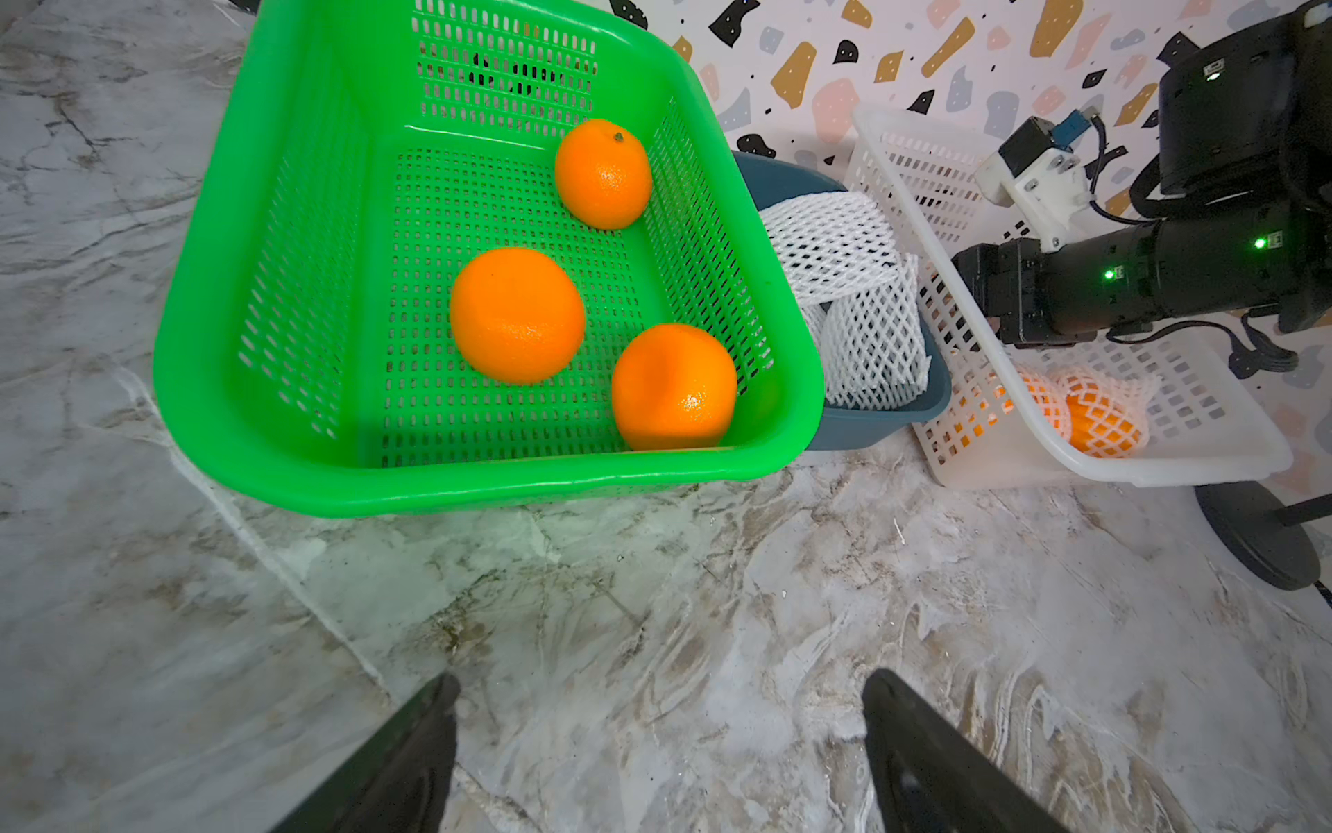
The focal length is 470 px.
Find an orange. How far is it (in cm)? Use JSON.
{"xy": [673, 383], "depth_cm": 24.0}
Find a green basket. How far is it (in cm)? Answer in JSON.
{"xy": [404, 108], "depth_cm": 34.6}
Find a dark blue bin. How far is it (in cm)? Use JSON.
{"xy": [779, 180], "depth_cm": 39.4}
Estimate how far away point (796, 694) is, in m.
0.253
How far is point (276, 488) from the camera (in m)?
0.148
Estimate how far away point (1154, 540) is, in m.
0.405
